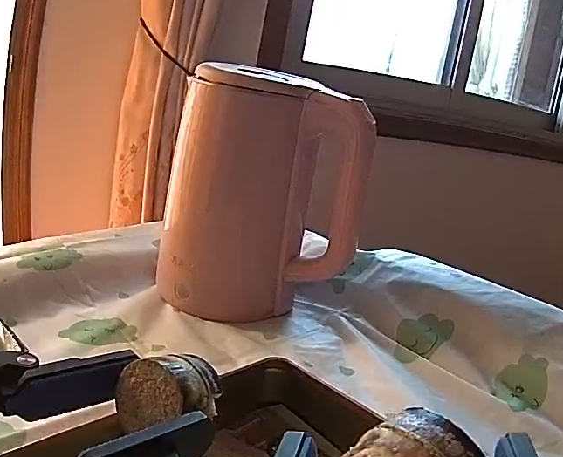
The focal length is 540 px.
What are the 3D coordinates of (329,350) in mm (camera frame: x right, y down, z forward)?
(39, 100, 433)

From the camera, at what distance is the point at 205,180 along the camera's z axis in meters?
0.453

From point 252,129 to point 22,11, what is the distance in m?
0.819

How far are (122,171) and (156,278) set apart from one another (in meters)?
0.601

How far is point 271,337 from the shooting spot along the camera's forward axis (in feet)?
1.486

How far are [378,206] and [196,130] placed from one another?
1021 millimetres

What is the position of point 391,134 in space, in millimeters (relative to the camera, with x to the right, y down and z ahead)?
(277, -247, 1360)

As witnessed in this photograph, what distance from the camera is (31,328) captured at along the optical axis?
42.3cm

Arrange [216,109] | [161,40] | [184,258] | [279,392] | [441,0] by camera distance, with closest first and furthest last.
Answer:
[279,392], [216,109], [184,258], [161,40], [441,0]

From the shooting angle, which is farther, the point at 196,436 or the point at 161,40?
the point at 161,40

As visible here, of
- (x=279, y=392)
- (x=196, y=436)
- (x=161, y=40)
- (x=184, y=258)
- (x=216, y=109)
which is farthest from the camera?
(x=161, y=40)

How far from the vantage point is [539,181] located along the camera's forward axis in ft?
5.371

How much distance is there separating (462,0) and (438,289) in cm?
124.7

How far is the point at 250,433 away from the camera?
32.2 centimetres

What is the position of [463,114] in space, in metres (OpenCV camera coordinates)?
(0.523, -0.350, 1.505)

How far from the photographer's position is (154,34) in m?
0.990

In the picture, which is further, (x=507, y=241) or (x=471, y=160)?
(x=507, y=241)

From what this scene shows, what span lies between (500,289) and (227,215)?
253mm

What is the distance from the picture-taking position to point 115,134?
1080 mm

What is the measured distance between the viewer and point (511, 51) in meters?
1.575

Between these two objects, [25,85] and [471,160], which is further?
[471,160]

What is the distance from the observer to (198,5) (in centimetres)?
97.6

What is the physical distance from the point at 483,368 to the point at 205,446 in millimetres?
301
